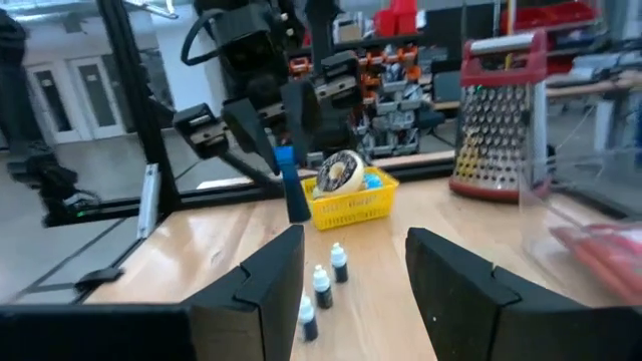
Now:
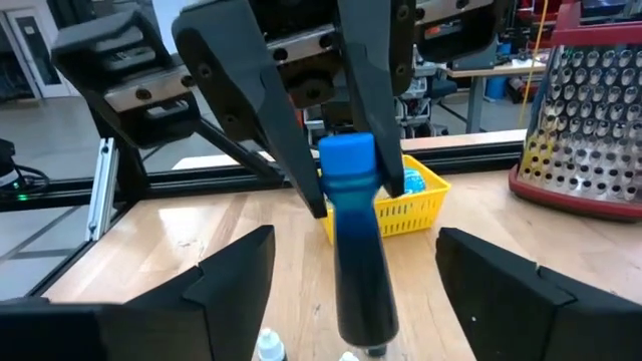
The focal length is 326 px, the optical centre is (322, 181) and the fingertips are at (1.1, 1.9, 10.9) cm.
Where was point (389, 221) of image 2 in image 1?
[356, 210]
